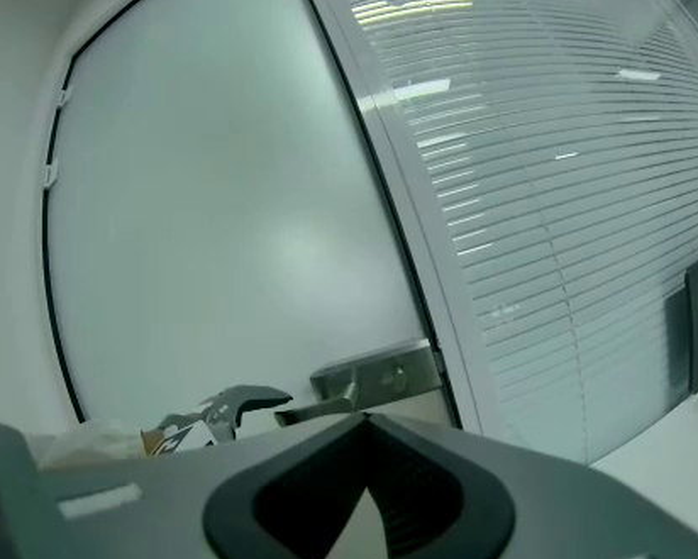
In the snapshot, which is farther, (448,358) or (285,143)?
(285,143)

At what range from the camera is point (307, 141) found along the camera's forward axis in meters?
0.365

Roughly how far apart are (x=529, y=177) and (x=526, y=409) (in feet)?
1.069

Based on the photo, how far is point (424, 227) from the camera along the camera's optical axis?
12.00 inches

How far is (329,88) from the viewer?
0.362 meters

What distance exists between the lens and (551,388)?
0.918ft

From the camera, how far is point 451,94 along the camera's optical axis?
0.313m

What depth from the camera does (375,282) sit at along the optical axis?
344 mm

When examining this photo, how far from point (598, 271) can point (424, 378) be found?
29.8 centimetres

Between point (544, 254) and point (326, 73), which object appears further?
point (326, 73)

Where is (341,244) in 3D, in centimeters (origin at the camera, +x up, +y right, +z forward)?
(4.8, -1.1, 35.2)

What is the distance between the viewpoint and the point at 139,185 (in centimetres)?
41.8

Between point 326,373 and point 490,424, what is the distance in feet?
0.761

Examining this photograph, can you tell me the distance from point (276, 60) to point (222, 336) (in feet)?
1.600

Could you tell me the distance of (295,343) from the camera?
1.175 feet

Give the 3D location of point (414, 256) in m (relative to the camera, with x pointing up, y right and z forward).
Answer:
(0.029, 0.080, 0.308)

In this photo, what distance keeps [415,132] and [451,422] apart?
410 mm

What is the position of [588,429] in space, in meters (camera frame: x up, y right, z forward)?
(-0.230, 0.369, 0.262)

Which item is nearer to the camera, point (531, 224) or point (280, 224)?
point (531, 224)

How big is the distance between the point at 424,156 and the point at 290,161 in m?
0.195

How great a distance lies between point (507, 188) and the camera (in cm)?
29.9
